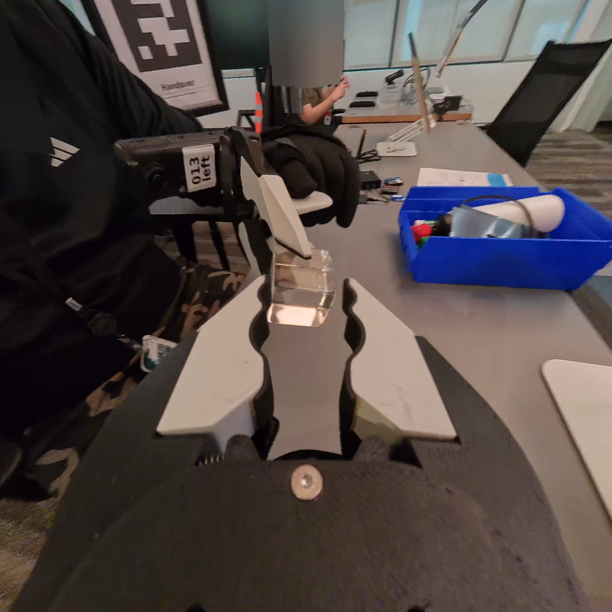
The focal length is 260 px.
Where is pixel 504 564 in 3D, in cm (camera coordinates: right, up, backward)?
(3.1, -4.0, -4.0)

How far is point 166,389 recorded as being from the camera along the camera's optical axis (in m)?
0.072

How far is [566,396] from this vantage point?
0.309m

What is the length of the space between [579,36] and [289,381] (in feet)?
19.105

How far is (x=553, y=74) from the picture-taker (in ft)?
3.821

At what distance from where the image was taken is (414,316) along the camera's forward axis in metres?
0.419

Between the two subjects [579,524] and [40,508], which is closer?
[579,524]

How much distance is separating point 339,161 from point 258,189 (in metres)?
0.092

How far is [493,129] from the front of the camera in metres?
1.442

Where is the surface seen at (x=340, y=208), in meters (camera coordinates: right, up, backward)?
(0.032, 0.092, -0.242)

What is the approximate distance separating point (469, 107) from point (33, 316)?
2.145 meters

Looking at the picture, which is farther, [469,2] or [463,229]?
[469,2]

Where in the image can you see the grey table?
[430,331]

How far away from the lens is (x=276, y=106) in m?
2.086

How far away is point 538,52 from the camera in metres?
3.505

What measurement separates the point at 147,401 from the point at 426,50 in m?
5.478

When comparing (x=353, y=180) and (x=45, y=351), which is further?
(x=45, y=351)

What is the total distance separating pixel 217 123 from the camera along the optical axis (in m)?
4.010
